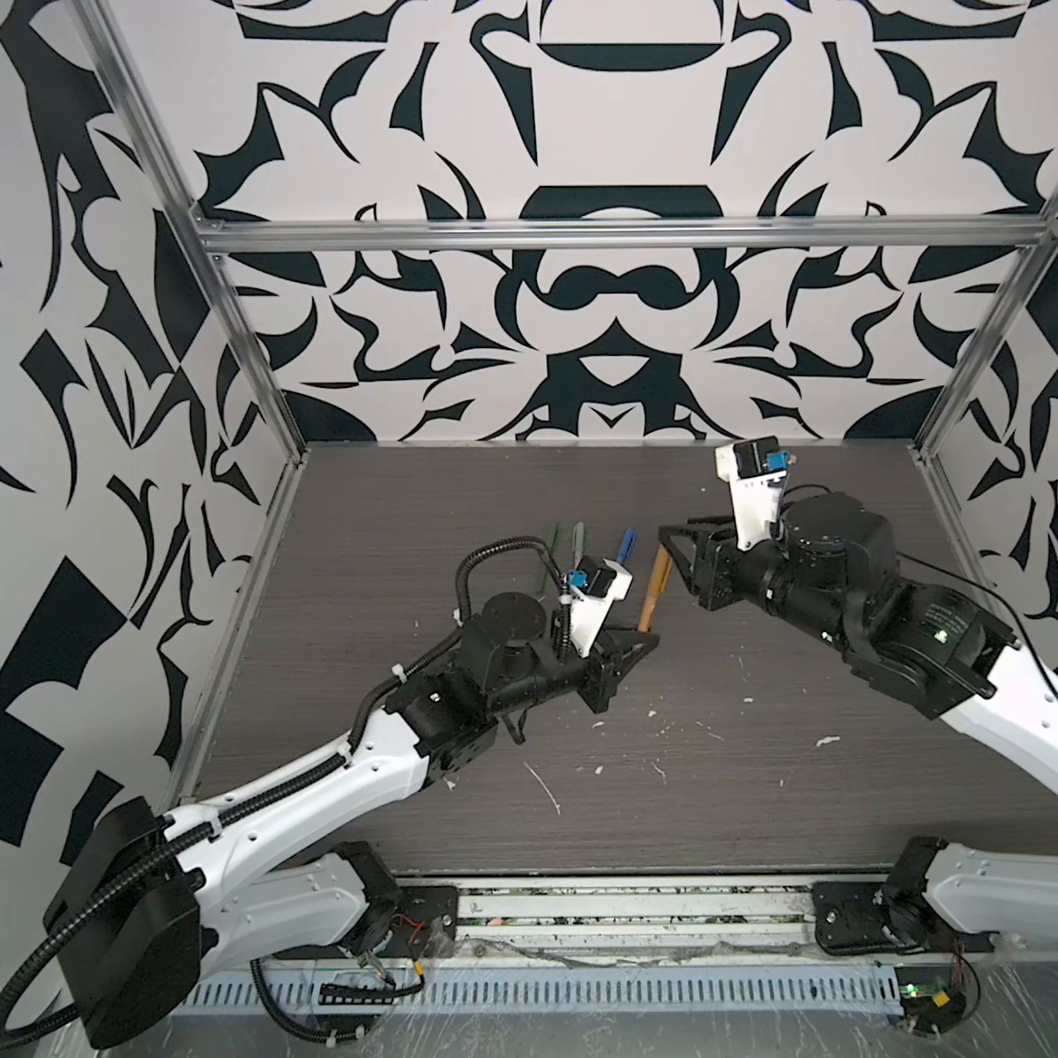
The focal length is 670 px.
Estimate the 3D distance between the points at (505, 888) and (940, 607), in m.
0.591
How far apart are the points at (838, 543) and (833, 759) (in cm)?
52.9
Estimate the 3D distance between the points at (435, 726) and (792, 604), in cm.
31.1
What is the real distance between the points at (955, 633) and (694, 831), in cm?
48.6
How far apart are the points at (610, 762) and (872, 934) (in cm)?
34.2
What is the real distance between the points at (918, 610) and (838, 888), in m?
0.462
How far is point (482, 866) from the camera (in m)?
0.790
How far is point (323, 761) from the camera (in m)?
0.492
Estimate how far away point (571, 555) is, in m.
1.085
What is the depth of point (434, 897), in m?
0.762
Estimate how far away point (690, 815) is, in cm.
83.4
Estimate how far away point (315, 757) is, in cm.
50.0
